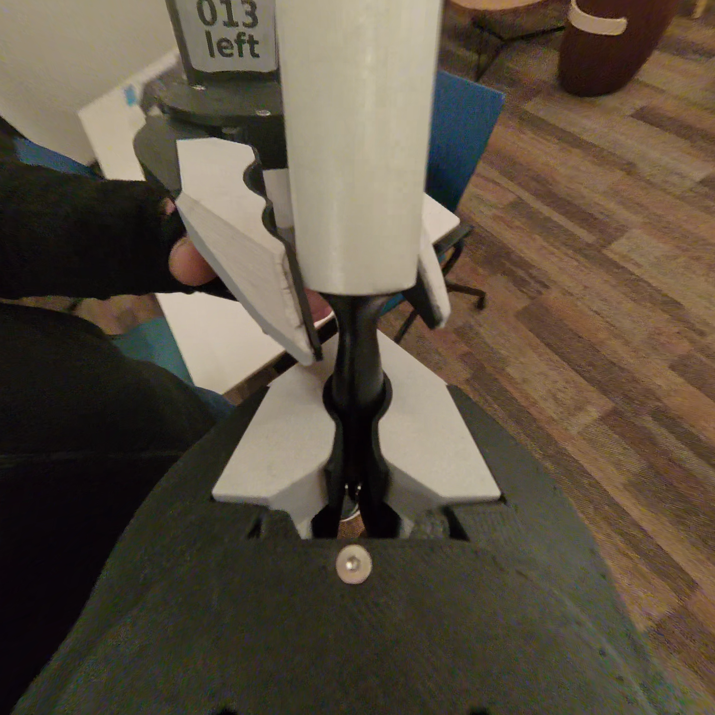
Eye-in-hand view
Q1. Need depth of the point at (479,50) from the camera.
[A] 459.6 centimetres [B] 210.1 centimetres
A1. [B] 210.1 centimetres

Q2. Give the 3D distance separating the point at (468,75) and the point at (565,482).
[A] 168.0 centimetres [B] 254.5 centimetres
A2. [B] 254.5 centimetres

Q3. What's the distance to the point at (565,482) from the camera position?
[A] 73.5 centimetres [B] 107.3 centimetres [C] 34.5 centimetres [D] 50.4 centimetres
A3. [B] 107.3 centimetres

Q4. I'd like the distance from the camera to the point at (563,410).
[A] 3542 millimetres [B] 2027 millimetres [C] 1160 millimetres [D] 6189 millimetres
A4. [C] 1160 millimetres

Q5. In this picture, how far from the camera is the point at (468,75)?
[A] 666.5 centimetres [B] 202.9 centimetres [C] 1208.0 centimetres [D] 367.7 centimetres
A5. [B] 202.9 centimetres

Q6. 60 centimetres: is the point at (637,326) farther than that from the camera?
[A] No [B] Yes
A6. [B] Yes

